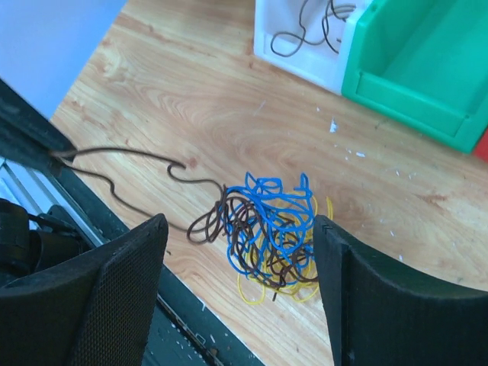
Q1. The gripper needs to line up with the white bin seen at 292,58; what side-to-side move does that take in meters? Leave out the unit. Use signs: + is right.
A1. +0.045

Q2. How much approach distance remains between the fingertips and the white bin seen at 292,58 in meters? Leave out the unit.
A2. 0.233

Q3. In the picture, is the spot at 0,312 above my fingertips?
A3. no

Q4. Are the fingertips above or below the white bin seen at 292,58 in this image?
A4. below

